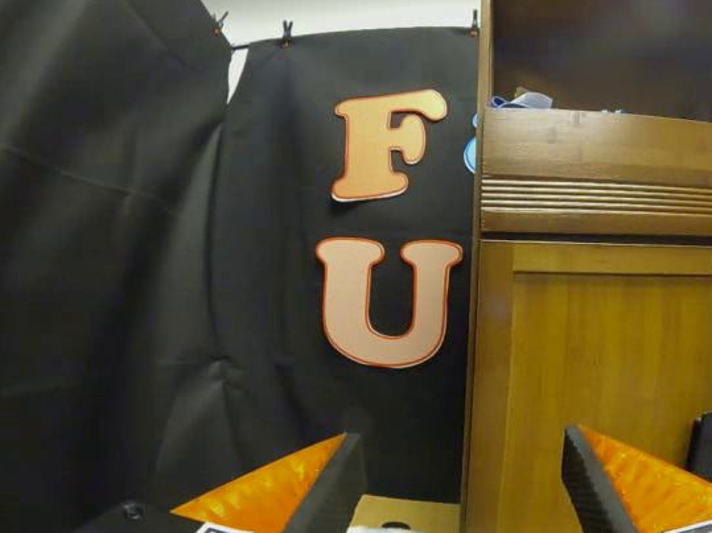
camera depth of point 276,372: 97.0 centimetres
camera depth of point 140,366: 77.6 centimetres
camera depth of point 284,223: 99.6 centimetres
camera depth of point 256,217: 100.6 centimetres
